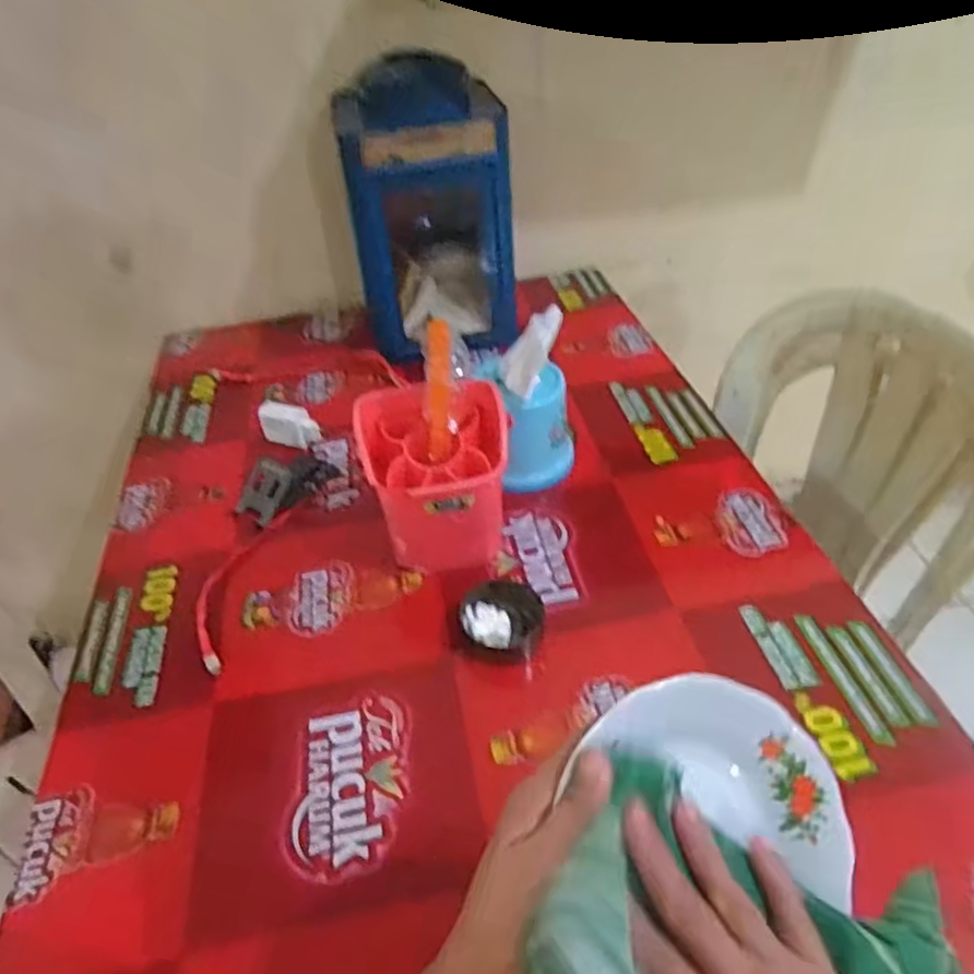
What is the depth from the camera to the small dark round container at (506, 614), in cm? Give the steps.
Edges: (457, 619), (545, 619)
Actual size across the view ≈ 9.1 cm
Apparent size = 545 − 457 = 88 px
Focal length ≈ 720 px
Depth = focal length × actual size ÷ apparent size = 720 × 9.1 ÷ 88 = 74.5 cm
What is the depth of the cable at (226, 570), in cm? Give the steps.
Edges: (286, 509), (210, 676)
Actual size across the view ≈ 21.0 cm
Apparent size = √((286 − 210)² + (676 − 509)²) = 183 px
Depth = focal length × actual size ÷ apparent size = 720 × 21.0 ÷ 183 = 82.6 cm
